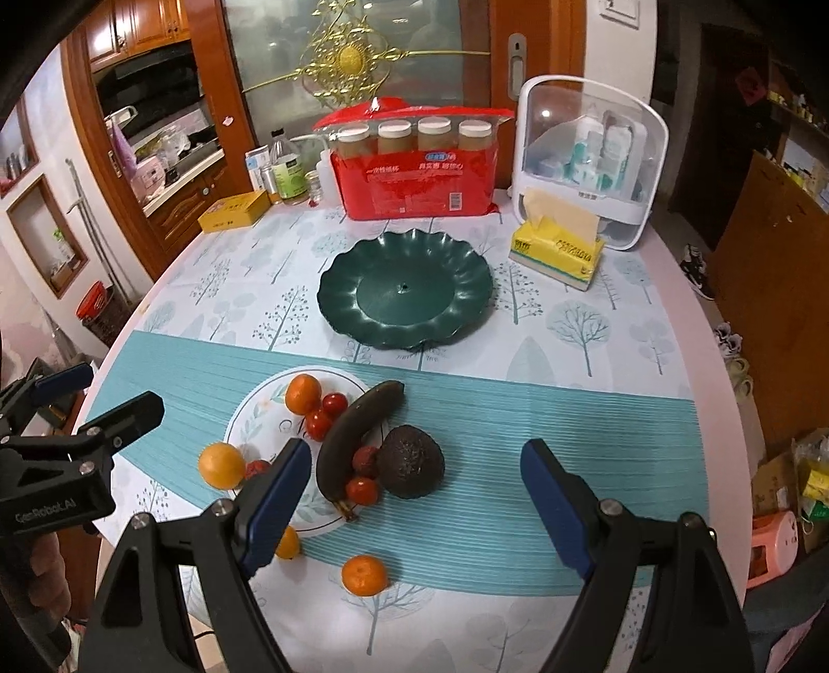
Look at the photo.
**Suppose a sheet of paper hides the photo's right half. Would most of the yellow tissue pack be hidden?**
yes

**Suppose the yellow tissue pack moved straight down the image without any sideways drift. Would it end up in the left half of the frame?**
no

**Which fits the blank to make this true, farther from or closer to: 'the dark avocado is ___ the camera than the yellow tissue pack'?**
closer to

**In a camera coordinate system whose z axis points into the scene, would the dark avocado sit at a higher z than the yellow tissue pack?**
no

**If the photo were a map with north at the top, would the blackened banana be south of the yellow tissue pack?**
yes

